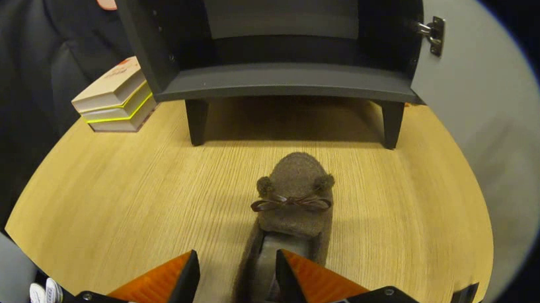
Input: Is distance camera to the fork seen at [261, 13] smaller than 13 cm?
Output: No fork in view, so I can't say.
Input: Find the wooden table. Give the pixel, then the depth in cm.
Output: [127, 199], 24.7 cm
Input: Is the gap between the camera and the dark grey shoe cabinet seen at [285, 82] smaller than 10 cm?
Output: No
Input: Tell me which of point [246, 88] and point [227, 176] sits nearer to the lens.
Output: I'd say point [246, 88].
